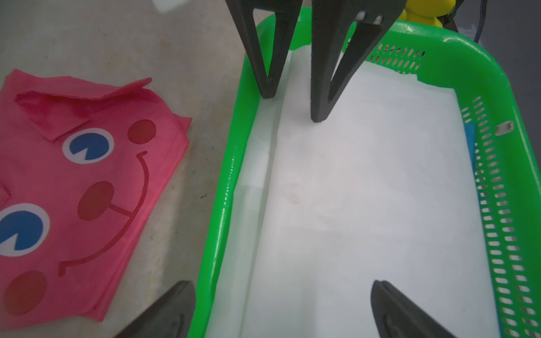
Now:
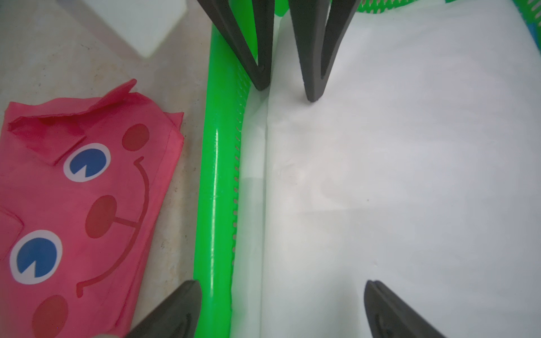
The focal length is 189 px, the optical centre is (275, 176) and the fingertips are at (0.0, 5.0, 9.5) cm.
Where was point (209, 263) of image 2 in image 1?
[211, 265]
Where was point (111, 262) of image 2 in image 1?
[99, 246]
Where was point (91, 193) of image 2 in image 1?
[88, 176]
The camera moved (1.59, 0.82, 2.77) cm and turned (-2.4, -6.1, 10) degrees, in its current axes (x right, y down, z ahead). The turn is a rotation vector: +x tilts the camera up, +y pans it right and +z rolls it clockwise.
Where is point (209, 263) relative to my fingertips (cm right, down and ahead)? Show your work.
In image 1: (211, 265)
Lens distortion: small
Without the rotation = (211, 265) rotated by (2.4, 6.1, -10) degrees = (248, 261)
Parallax in x = 248 - 209 = 39 px
Pixels from centre = 248 - 275 = -27 px
Depth = (focal length * move right - pixels from centre * move ahead) / parallax = (189 * 1.59 - (-27) * 2.77) / 39 = (300.51 - (-74.79)) / 39 = 375.3 / 39 = 9.6 cm
Right of the camera ~ -3.4 cm
Down from the camera ~ 4.1 cm
From the fingertips = (right, down, depth) - fingertips = (-3.4, 4.1, 9.6) - (0.0, 5.0, 9.5) = (-3.4, -0.9, 0.1) cm
Between the fingers? maybe
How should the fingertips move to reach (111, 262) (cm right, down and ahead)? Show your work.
In image 1: (99, 246)
Lens distortion: small
Without the rotation = (99, 246) rotated by (2.4, 6.1, -10) degrees = (148, 257)
Parallax in x = 148 - 111 = 37 px
Pixels from centre = 148 - 275 = -127 px
Depth = (focal length * move right - pixels from centre * move ahead) / parallax = (189 * 1.59 - (-127) * 2.77) / 37 = (300.51 - (-351.79)) / 37 = 652.3 / 37 = 17.6 cm
Right of the camera ~ -15.4 cm
Down from the camera ~ 7.5 cm
From the fingertips = (right, down, depth) - fingertips = (-15.4, 7.5, 17.6) - (0.0, 5.0, 9.5) = (-15.4, 2.5, 8.1) cm
Between the fingers? no
